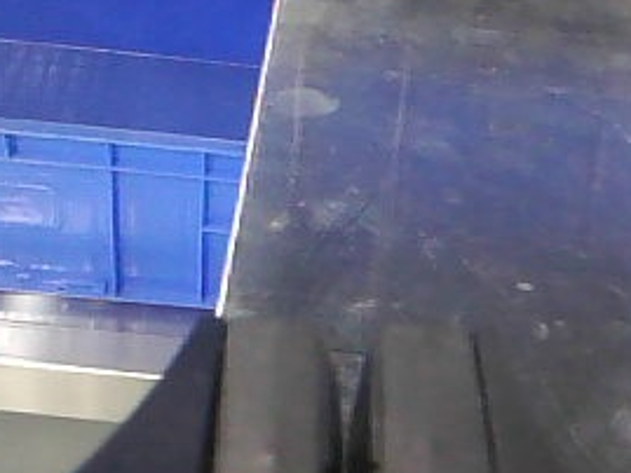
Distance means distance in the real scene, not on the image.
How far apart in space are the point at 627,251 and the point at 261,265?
0.398 ft

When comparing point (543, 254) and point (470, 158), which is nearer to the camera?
point (543, 254)

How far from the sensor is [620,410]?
13.30 inches

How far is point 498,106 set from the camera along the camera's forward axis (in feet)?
1.436

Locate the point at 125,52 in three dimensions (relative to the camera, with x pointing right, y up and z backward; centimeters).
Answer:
(-18.9, 18.3, -113.4)

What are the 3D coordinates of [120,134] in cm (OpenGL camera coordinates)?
(-13.2, 6.9, -77.8)

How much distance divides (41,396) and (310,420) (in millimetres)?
795

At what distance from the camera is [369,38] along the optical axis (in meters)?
0.466

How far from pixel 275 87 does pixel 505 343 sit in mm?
145

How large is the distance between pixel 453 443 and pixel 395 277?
0.273 metres

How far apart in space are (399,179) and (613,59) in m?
0.120

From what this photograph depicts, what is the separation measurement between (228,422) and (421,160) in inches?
12.49

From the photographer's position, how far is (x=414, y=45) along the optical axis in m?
0.463

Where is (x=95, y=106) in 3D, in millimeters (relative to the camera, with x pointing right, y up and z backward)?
(-206, 122, -1074)

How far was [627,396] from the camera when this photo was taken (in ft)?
1.121

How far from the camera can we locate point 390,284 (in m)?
0.368

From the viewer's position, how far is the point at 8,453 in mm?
1282

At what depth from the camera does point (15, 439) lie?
4.248ft

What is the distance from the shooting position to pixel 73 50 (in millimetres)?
1132
